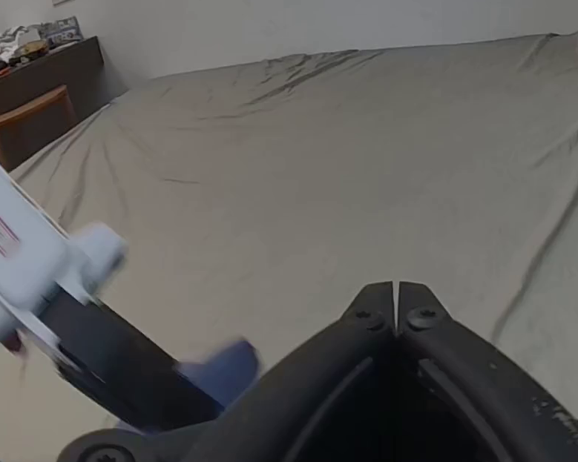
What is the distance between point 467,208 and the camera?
0.559m

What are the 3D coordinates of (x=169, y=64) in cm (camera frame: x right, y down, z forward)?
(-54.4, -67.3, 170.3)

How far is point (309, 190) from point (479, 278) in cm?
33.8

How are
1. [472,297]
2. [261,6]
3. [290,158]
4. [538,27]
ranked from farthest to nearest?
[261,6]
[538,27]
[290,158]
[472,297]

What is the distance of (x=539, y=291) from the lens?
40.8cm

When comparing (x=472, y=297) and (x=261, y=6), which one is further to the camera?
(x=261, y=6)

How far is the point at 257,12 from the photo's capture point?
1.428 m

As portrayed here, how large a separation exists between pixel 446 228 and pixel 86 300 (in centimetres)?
44.8

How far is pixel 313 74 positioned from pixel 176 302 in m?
0.926

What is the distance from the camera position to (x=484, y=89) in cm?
87.1

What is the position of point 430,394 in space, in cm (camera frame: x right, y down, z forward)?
(2.6, 3.5, 8.0)

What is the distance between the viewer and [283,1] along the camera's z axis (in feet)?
4.501

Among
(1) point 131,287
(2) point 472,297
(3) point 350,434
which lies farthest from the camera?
(1) point 131,287

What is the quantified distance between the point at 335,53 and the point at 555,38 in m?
0.792

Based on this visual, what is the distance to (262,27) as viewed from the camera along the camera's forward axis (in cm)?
146.2

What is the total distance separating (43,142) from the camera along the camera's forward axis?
1.533m

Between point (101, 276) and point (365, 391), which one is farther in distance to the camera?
point (101, 276)

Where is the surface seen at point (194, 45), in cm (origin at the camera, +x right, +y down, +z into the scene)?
(-42.0, -72.4, 160.6)

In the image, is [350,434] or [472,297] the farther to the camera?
[472,297]

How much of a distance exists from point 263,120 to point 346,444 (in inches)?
39.30

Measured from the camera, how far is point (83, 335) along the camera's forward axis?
0.722 feet

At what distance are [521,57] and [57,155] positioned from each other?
1411mm

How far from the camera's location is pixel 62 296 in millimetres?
229
